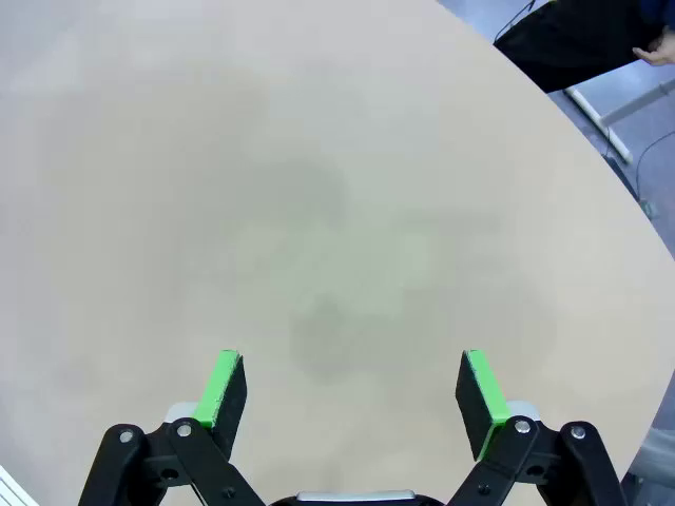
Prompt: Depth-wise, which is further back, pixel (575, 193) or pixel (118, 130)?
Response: pixel (575, 193)

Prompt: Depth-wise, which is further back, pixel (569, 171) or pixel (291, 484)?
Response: pixel (569, 171)

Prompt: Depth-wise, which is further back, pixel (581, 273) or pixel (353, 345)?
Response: pixel (581, 273)

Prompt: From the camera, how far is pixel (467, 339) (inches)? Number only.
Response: 10.9

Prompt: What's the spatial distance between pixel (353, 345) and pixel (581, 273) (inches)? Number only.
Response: 8.8

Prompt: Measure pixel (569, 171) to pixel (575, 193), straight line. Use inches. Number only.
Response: 0.9

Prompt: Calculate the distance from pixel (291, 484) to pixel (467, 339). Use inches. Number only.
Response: 6.7

